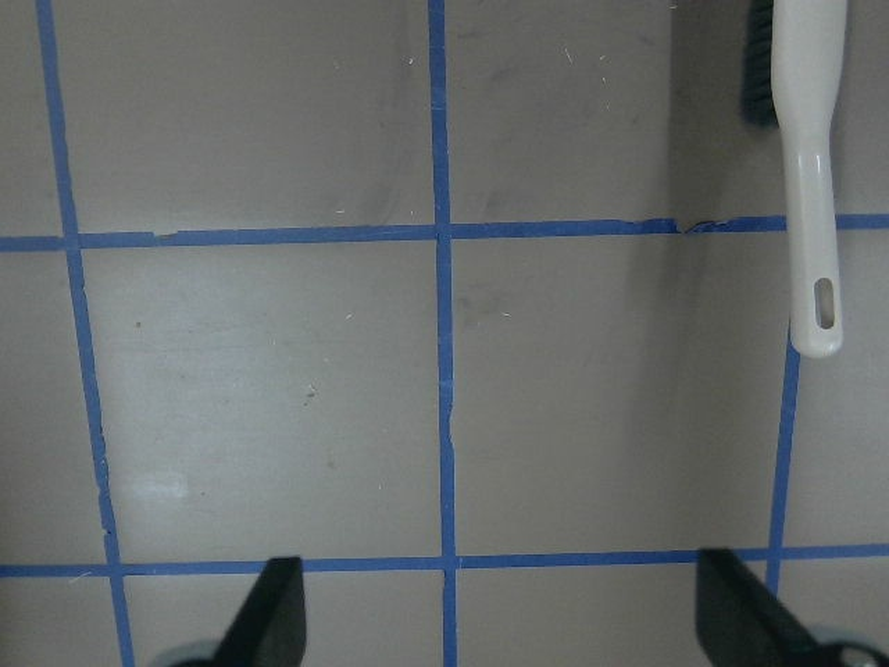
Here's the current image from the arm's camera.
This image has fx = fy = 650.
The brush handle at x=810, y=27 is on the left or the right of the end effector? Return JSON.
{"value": "right"}
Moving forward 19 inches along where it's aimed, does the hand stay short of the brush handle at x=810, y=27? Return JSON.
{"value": false}
